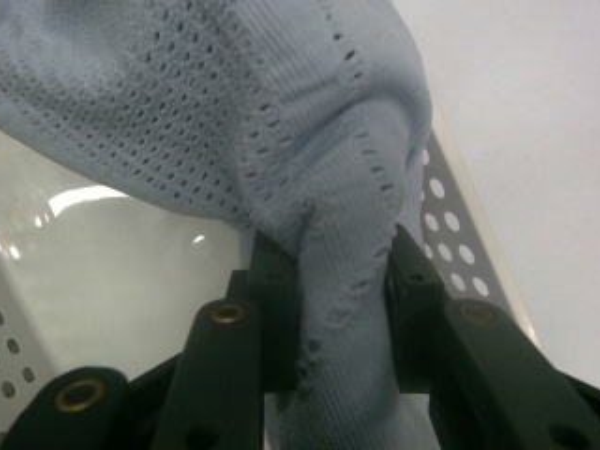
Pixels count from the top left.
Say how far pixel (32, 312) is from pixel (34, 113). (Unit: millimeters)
144

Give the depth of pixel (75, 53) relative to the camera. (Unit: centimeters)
9.7

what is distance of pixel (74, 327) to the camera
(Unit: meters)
0.207

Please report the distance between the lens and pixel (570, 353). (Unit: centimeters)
26.3

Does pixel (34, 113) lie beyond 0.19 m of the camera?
No.

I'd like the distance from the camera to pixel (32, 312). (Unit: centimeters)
20.3

